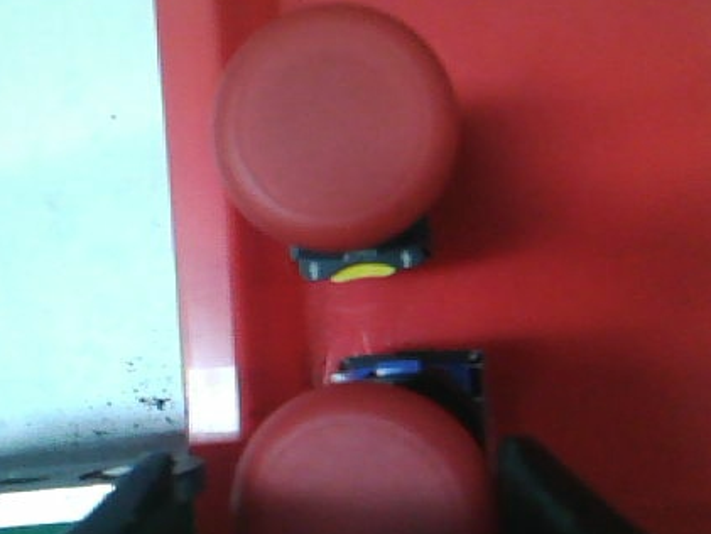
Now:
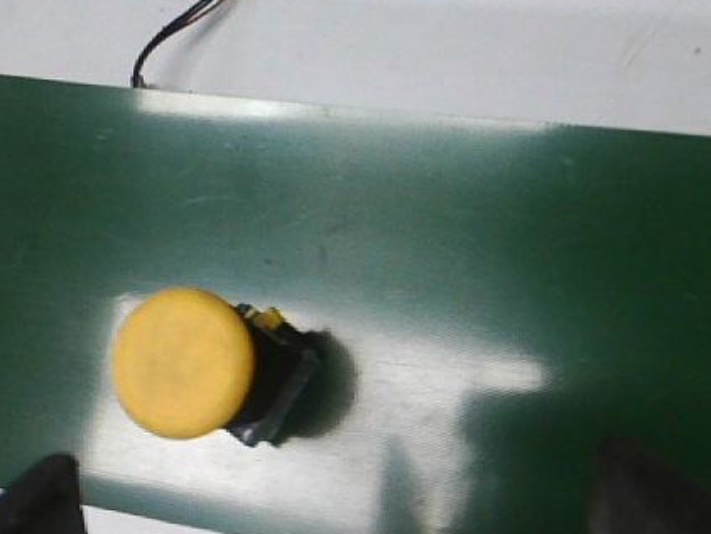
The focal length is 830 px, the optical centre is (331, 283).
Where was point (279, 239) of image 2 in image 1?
out of view
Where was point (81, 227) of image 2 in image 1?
out of view
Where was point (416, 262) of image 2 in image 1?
out of view
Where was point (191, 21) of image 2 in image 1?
out of view
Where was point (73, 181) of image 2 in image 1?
out of view
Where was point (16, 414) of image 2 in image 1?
out of view
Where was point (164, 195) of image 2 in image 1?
out of view
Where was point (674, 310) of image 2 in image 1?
out of view
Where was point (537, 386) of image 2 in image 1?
out of view
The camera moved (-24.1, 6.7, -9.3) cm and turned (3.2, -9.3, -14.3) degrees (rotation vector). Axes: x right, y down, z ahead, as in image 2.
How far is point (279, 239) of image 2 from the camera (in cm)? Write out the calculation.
In image 1: out of view, so can't triangulate
Estimated depth: about 28.1 cm
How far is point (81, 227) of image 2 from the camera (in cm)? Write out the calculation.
In image 1: out of view, so can't triangulate
Estimated depth: about 30.0 cm
